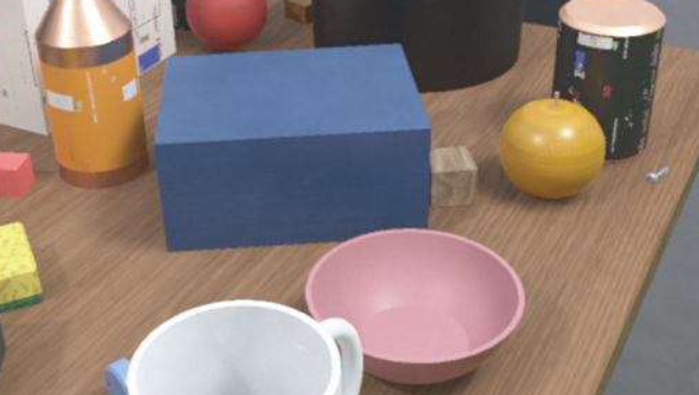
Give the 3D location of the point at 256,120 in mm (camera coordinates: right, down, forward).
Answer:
(-61, -50, 642)

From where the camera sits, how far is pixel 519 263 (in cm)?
65.0

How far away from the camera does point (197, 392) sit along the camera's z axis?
0.464 metres

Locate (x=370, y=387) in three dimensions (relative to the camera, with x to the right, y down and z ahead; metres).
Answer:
(0.011, 0.104, 0.553)

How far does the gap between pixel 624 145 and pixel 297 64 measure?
0.817ft

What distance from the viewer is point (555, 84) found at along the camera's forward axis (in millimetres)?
750

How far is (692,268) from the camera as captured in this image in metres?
1.768

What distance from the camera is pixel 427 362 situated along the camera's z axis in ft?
1.669

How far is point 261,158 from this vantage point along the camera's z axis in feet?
2.070

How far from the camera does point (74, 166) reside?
725mm

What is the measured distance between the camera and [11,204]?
0.716 m

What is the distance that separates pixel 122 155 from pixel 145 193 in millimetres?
33
